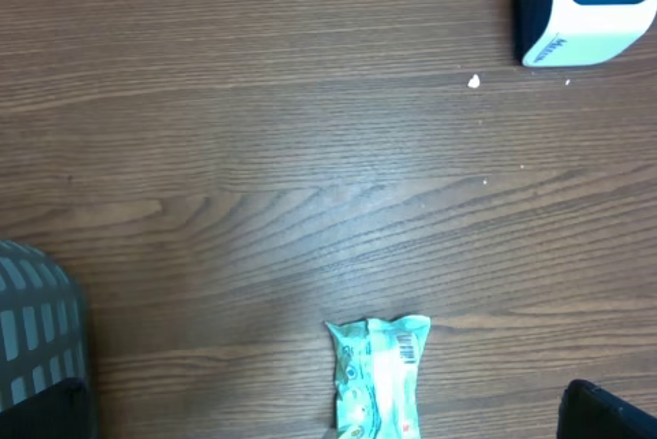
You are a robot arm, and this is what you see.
- How deep is the teal packet relative to the fingertips, in the gripper's pointing direction?
- 21.2 centimeters
- Does reaching the teal packet mean moving the hand left or right?
- right
